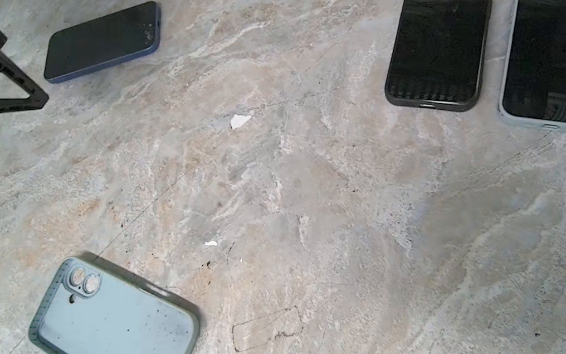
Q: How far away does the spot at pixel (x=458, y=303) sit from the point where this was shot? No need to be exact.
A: Depth: 0.25 meters.
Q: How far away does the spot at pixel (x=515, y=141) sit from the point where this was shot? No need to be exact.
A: Depth: 0.28 meters.
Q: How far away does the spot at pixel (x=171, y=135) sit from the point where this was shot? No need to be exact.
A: Depth: 0.38 meters.
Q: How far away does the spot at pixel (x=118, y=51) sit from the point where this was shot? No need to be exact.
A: Depth: 0.44 meters.
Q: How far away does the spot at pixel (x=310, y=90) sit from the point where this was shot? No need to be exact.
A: Depth: 0.35 meters.
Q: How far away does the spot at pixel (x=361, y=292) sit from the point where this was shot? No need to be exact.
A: Depth: 0.27 meters.
